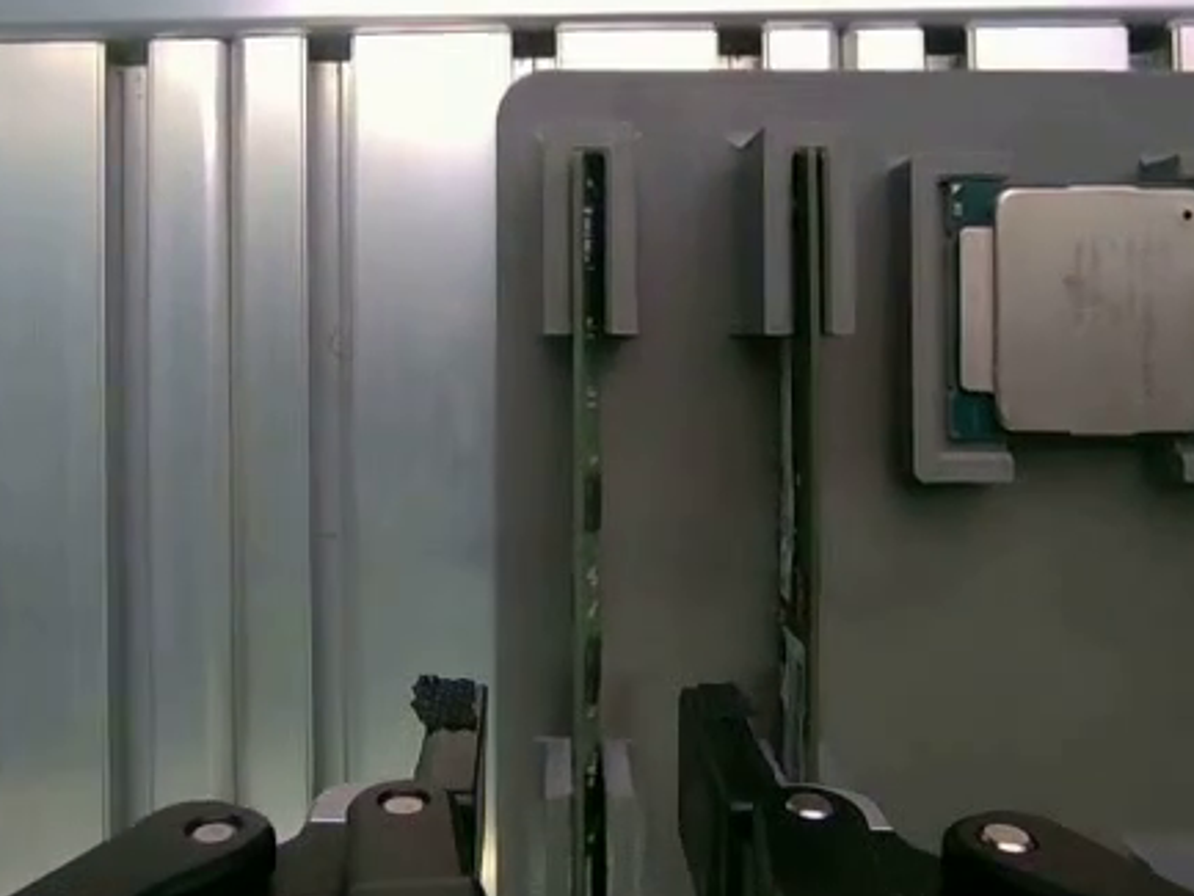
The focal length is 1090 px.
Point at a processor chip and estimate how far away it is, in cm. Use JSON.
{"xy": [1098, 307], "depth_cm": 18.7}
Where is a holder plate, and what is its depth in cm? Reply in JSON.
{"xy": [1029, 682], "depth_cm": 19.8}
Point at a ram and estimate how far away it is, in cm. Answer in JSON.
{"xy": [588, 467], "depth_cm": 18.7}
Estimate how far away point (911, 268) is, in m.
0.191
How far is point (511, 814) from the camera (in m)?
0.198
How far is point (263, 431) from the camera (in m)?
0.209
